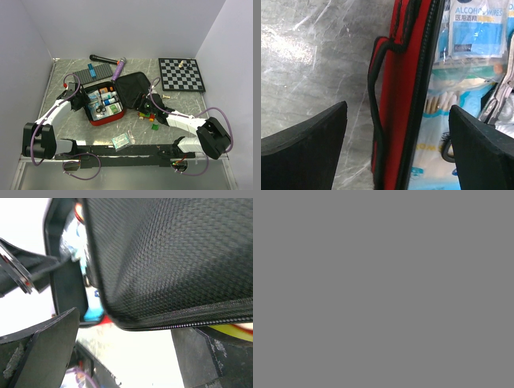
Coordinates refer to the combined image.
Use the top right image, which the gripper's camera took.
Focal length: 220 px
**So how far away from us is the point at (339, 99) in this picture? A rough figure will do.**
0.20 meters

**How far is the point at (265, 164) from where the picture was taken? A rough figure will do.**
0.07 meters

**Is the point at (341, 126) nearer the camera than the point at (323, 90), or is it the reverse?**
the point at (341, 126)

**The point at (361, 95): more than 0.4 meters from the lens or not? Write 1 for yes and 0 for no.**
0

